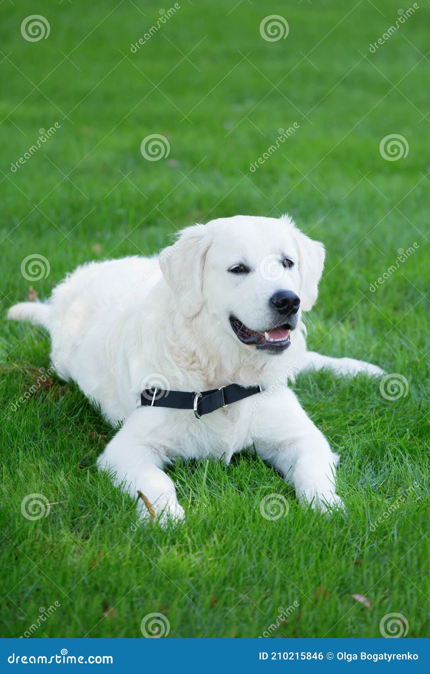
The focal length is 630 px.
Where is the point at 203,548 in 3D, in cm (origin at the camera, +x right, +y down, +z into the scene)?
(-5, 87, 261)

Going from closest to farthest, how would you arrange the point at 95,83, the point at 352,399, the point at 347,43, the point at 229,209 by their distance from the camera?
the point at 352,399, the point at 229,209, the point at 95,83, the point at 347,43

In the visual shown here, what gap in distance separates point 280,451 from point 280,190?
4.80 meters

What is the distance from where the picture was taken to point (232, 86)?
11.5 meters

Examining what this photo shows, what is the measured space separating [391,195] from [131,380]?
532 cm

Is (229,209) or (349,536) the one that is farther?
(229,209)

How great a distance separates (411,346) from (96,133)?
21.5 feet

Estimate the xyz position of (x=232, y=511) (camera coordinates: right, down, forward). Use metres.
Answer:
(0.08, 0.78, 2.80)

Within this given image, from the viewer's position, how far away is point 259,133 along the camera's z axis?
30.4 ft

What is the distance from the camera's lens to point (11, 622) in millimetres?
2262

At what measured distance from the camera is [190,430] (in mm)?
3215

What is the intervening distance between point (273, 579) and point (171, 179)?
6.04 m

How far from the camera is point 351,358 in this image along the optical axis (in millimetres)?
4535

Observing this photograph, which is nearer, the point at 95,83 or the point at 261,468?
the point at 261,468

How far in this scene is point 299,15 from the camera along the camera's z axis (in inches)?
602

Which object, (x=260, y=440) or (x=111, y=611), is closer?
(x=111, y=611)

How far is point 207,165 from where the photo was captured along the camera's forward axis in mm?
8227

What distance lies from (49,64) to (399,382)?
11.3 m

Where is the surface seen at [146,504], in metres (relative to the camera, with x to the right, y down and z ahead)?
(-0.31, 0.75, 2.82)

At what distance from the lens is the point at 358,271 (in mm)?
5773

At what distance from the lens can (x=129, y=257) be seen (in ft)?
15.7

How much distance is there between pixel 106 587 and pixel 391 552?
46.6 inches

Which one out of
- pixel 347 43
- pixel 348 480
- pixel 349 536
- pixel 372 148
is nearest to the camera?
pixel 349 536
